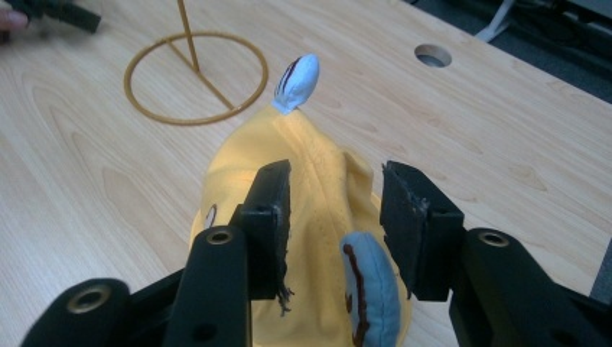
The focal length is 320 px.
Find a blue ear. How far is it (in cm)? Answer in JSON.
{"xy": [299, 81], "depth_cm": 16.5}
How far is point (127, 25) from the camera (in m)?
0.406
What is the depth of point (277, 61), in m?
0.387
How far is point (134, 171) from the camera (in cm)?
28.8
